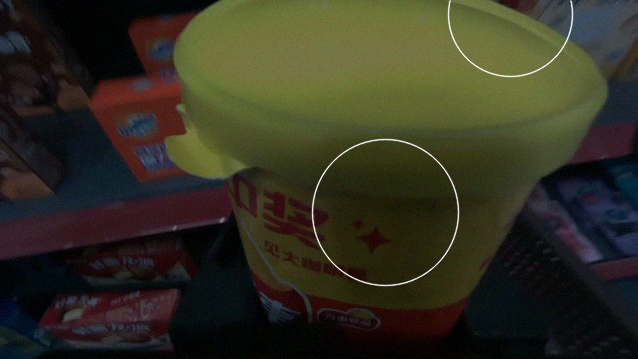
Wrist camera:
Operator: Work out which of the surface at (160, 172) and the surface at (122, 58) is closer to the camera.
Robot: the surface at (160, 172)
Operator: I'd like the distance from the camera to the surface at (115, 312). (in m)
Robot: 0.563 m
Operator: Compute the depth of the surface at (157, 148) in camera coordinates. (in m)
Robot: 0.326 m
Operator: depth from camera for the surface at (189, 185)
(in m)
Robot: 0.338 m
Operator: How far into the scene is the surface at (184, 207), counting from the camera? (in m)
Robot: 0.352 m
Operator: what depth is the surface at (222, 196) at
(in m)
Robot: 0.350 m
